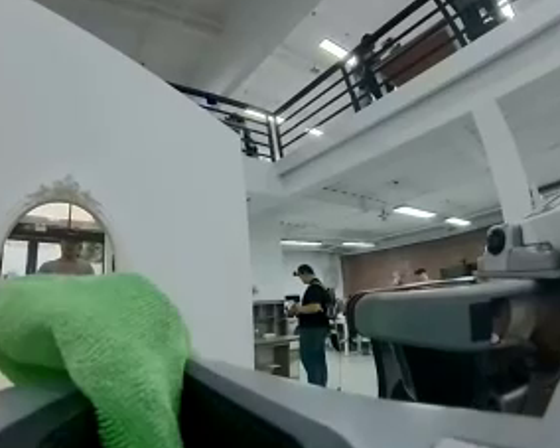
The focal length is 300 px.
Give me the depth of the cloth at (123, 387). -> approx. 0.06 meters
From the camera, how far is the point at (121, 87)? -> approx. 1.28 meters
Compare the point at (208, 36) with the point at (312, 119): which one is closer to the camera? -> the point at (312, 119)
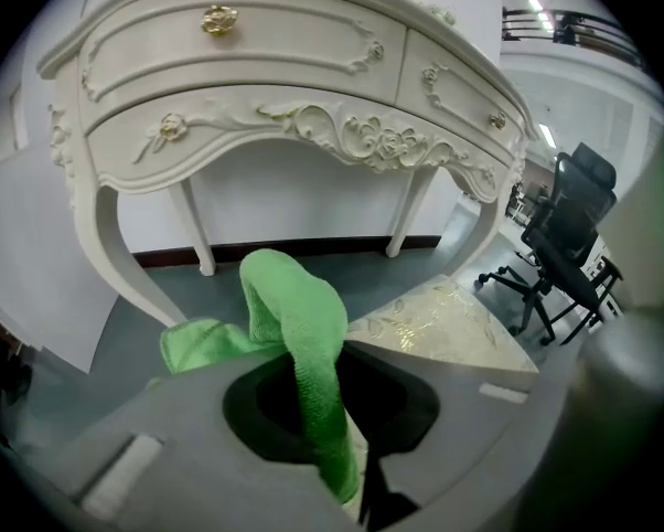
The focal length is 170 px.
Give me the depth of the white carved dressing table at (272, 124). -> approx. 0.13 meters
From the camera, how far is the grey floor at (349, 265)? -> approx. 0.85 meters
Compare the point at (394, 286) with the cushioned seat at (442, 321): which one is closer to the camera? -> the cushioned seat at (442, 321)
